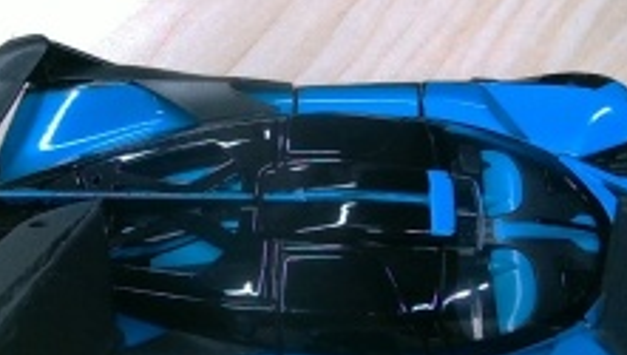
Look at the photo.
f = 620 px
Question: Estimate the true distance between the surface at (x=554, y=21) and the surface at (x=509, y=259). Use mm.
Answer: 90

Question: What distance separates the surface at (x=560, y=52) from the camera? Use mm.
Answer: 162

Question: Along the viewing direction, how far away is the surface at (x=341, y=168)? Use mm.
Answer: 106

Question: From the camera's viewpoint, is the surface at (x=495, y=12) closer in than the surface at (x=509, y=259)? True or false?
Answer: false

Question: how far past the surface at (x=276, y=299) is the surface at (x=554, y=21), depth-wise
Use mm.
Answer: 68

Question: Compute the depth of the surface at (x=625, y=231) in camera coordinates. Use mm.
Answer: 85

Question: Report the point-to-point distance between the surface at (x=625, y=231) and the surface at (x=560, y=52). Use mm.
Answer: 89

